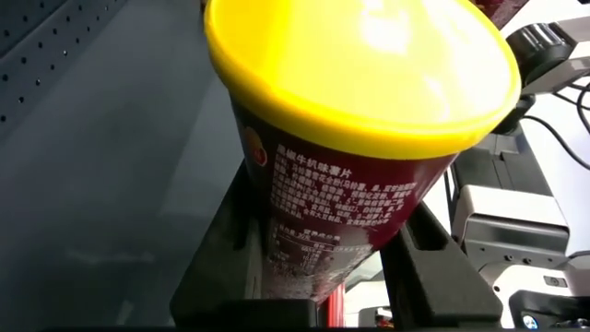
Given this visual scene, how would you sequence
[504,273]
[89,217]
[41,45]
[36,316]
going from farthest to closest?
1. [504,273]
2. [41,45]
3. [89,217]
4. [36,316]

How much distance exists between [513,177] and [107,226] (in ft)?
1.811

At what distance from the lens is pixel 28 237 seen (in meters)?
0.225

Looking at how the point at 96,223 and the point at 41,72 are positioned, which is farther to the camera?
the point at 41,72

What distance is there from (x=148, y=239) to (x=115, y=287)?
1.53 inches

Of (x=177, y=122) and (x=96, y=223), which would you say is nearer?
(x=96, y=223)

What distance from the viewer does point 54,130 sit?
284 millimetres

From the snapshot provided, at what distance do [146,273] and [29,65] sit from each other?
23.7 cm

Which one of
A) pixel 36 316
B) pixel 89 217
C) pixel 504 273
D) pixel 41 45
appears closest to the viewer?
pixel 36 316

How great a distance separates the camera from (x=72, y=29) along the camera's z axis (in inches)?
13.31

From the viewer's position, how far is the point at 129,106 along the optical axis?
315 millimetres

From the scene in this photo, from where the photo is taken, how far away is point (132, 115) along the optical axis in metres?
0.307

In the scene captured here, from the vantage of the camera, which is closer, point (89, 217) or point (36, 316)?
point (36, 316)

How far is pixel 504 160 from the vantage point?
19.55 inches

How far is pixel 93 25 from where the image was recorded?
0.371m

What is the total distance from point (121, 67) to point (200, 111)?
0.117 m

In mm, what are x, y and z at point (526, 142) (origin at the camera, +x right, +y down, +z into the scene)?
(406, -56, 524)

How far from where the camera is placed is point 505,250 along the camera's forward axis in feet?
1.415

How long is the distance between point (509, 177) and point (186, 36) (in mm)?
527

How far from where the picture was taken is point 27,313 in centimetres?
19.9

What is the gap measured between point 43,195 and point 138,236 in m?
0.087

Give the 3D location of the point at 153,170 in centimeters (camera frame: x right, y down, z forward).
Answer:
(-12.6, -0.4, 27.3)

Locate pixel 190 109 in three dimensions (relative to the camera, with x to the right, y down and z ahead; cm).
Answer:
(-11.0, -6.9, 32.4)
